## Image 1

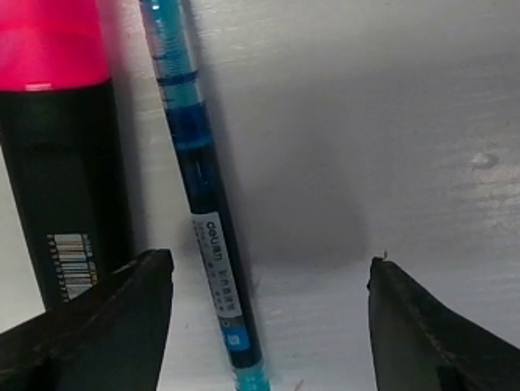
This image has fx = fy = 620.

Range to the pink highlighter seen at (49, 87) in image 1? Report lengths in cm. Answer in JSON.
{"answer_cm": 13.2}
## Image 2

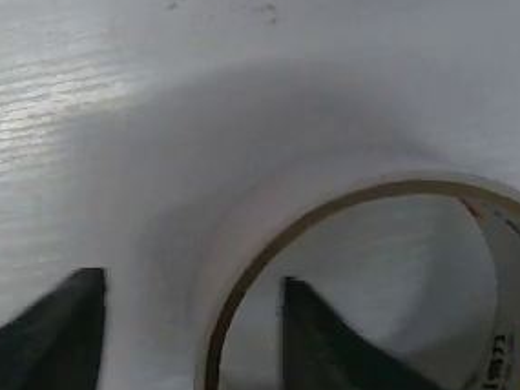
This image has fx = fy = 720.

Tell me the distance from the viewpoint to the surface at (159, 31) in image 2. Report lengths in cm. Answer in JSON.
{"answer_cm": 16.9}
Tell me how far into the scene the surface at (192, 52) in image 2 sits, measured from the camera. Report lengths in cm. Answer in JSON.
{"answer_cm": 17.0}
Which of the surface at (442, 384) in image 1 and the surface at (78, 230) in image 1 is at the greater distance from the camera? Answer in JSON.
{"answer": "surface at (78, 230) in image 1"}
